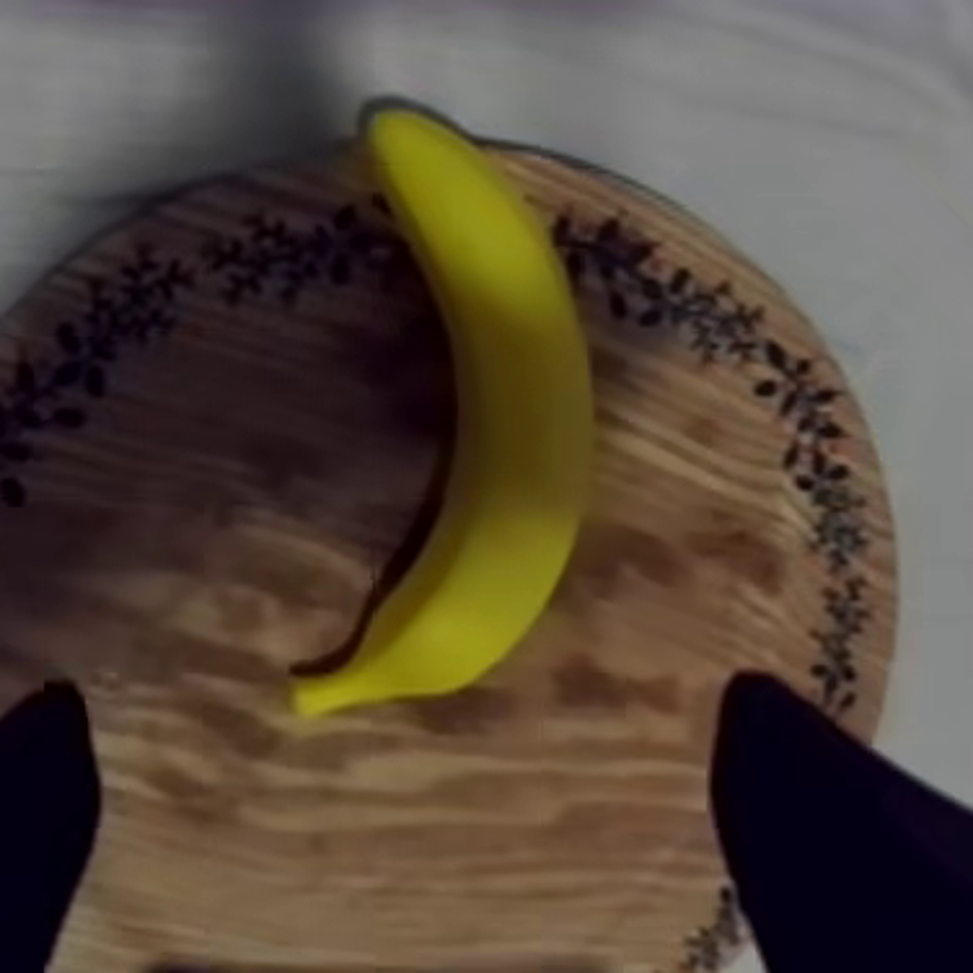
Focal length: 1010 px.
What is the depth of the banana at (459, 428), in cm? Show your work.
Actual span: about 12.8 cm
Endpoints: (427, 693), (492, 162)
Apparent span = sqrt((492 - 427)^2 + (693 - 162)^2) = 535 px
Depth = focal length * actual span / apparent span = 1010 * 12.8 / 535 = 24.2 cm
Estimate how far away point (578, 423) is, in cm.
22.3
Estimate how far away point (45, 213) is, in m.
0.216
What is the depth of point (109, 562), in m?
0.237
